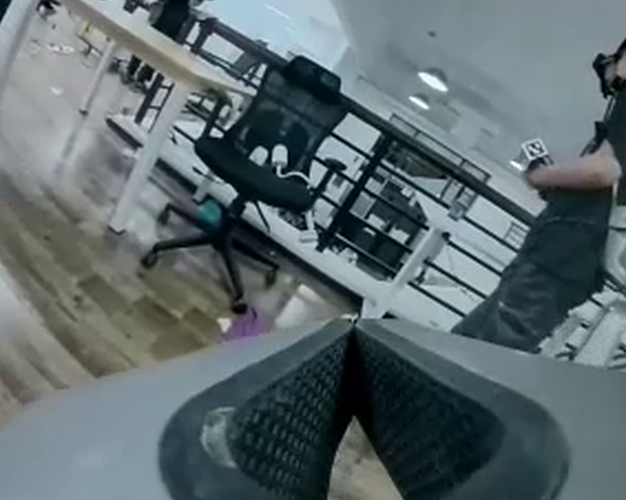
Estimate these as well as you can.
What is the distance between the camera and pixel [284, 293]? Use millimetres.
Looks like 1730 mm.
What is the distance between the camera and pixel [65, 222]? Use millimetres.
Looks like 1200 mm.
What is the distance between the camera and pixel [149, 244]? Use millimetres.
Looks like 1437 mm.
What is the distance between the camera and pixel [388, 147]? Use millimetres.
Looks like 1848 mm.
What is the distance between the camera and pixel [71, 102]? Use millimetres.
Looks like 1977 mm.
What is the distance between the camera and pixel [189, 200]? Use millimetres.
Looks like 1962 mm.
